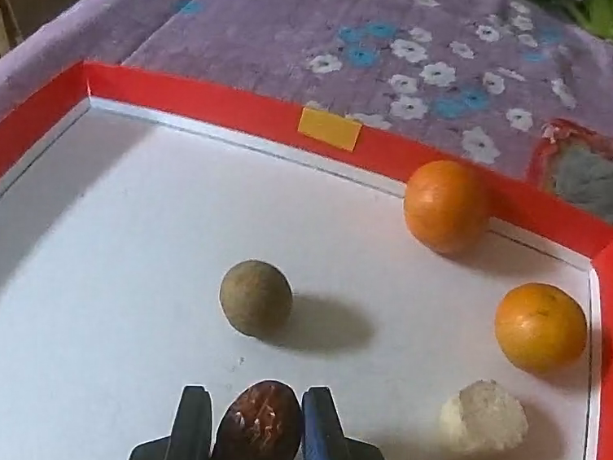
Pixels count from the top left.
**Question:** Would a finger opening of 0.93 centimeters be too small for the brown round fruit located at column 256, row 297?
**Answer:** yes

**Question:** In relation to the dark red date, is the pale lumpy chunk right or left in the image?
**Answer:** right

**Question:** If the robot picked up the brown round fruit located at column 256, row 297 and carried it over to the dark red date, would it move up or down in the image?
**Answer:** down

